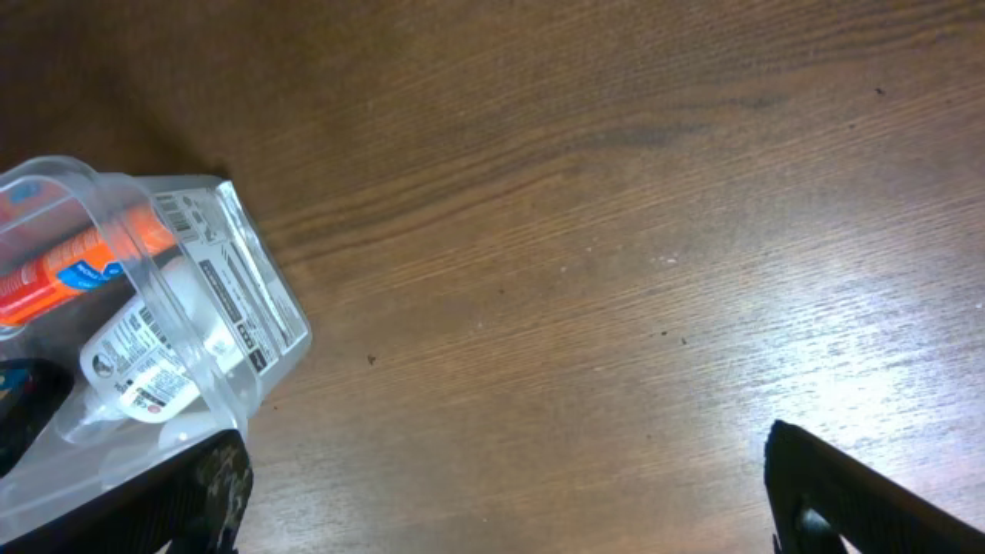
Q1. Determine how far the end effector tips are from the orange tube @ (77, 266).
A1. 27.4 centimetres.

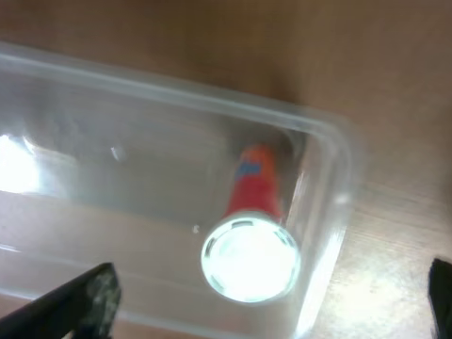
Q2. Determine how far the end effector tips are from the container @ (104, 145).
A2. 20.6 centimetres.

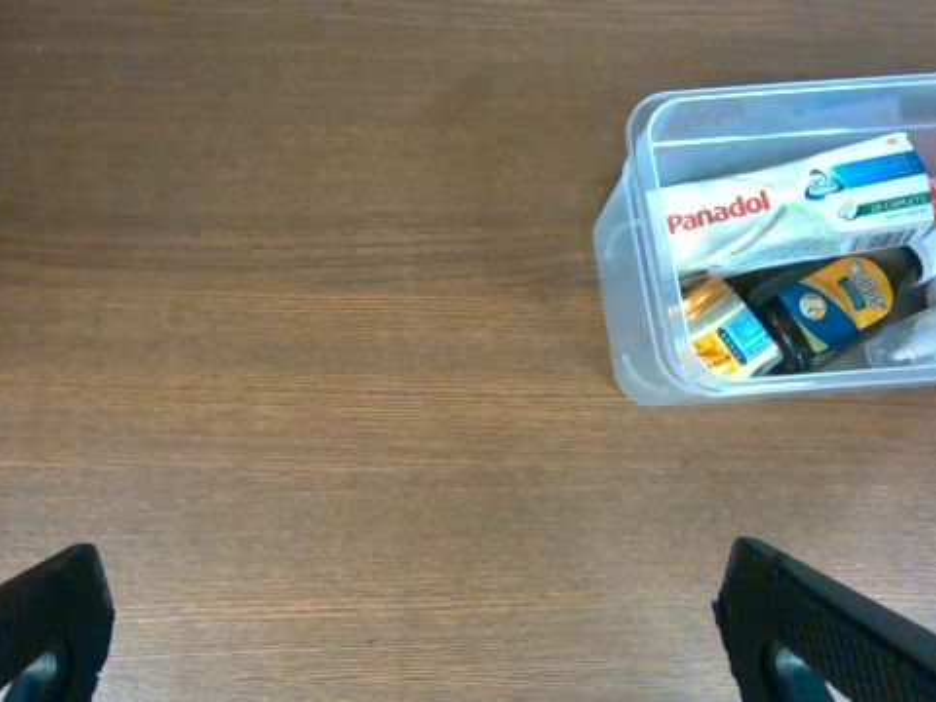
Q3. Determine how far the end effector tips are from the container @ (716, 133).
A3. 28.4 centimetres.

